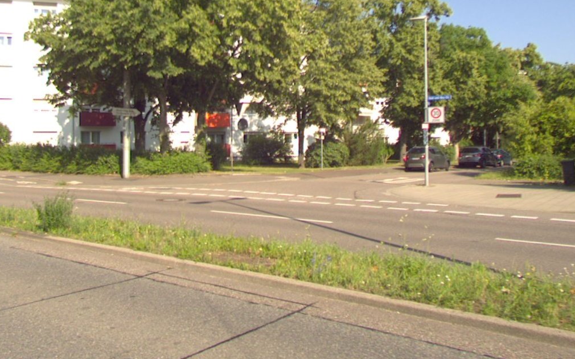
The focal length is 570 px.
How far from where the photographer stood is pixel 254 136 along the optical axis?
46.6m

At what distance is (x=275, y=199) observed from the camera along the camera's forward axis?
16.4m

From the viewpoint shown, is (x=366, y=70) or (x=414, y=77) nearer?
(x=366, y=70)

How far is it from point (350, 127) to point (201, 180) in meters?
18.7

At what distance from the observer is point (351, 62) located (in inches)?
1432

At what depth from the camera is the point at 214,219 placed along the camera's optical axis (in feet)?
37.6

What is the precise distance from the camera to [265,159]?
45.7 m

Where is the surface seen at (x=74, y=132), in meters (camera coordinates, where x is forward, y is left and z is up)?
(45.70, 17.77, 3.77)

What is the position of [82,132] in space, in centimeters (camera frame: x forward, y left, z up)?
(4636, 1738, 382)

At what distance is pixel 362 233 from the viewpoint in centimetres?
999

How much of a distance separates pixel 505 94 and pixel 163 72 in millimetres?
39191

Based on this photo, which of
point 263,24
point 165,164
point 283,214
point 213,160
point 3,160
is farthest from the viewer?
point 3,160

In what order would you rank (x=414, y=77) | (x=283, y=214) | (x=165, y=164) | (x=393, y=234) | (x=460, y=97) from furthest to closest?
(x=460, y=97), (x=414, y=77), (x=165, y=164), (x=283, y=214), (x=393, y=234)

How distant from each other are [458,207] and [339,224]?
5314mm

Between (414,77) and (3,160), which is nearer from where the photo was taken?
(3,160)

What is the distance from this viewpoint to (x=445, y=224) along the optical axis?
452 inches

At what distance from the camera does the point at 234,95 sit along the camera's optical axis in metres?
34.0

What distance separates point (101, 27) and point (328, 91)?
17.2 meters

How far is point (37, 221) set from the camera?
9364 millimetres

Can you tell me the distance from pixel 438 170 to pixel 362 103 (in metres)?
7.17

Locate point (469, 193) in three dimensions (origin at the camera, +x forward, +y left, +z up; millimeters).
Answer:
(19021, -5698, -373)

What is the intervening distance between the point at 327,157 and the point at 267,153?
29.8ft
